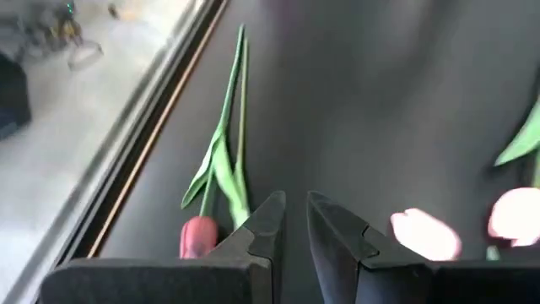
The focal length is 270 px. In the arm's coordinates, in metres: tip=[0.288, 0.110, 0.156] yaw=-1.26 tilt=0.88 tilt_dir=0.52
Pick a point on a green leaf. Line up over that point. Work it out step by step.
Green leaf: at (526, 142)
Going straight down, the gripper lands at: (327, 259)
Error right in the image: about 0.188 m
Error up in the image: about 0.093 m
Image right, in the arm's axes = (cos(yaw), sin(yaw)) = (cos(-1.26), sin(-1.26)) = (0.306, -0.952)
Image up, in the arm's axes = (-sin(yaw), cos(yaw)) = (0.952, 0.306)
Move = error right * image right + error up * image up = 0.188 * (0.306, -0.952) + 0.093 * (0.952, 0.306) = (0.146, -0.151) m
Goal = tip + move = (0.288, 0.110) + (0.146, -0.151) = (0.434, -0.041) m
Length of the move = sqrt(0.146^2 + (-0.151)^2) = 0.210 m
Lined up before the move (within 0.02 m)? 0.210 >= 0.02, so no
